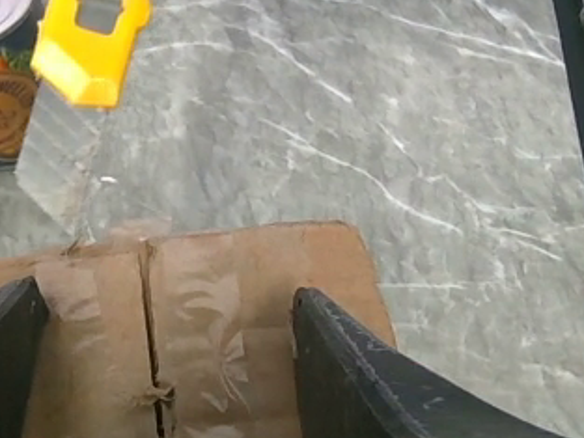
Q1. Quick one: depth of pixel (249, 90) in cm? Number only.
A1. 45.3

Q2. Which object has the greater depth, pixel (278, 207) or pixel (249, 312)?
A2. pixel (278, 207)

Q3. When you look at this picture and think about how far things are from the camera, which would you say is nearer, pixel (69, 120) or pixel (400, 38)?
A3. pixel (69, 120)

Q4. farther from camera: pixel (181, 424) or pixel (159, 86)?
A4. pixel (159, 86)

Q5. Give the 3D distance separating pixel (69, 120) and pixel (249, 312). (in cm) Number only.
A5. 6.1

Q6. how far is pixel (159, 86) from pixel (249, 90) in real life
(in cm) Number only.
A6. 5.5

